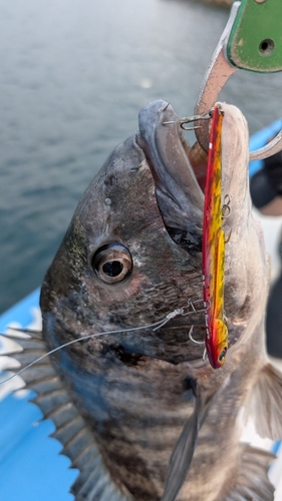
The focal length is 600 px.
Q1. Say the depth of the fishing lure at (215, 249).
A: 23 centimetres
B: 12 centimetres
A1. A

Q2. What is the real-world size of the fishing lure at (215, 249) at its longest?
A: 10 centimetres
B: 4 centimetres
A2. A

